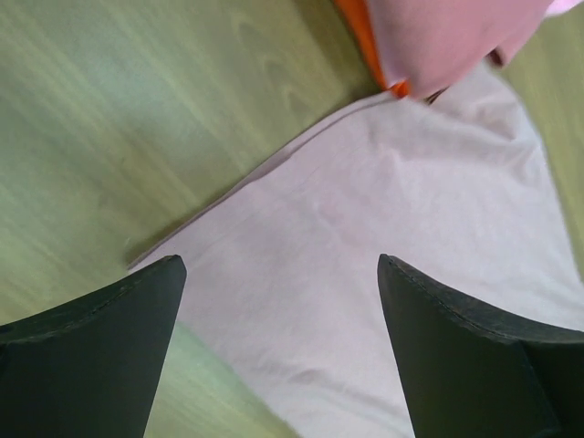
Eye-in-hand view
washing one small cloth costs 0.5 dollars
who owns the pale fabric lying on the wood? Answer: i can't tell who owns it from the photo.
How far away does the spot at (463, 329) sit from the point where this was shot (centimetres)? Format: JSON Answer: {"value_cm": 7.8}
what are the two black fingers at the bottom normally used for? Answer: they're used for gripping and picking things up.
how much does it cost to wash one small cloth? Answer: 0.5 dollars
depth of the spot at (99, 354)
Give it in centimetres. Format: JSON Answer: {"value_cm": 8.7}
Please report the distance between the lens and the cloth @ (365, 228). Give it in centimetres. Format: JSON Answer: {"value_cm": 28.0}
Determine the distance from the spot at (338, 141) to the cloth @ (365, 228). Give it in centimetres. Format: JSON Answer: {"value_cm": 7.1}
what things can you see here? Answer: pale pink cloth, darker pink and orange item, wooden surface, black gripper fingers
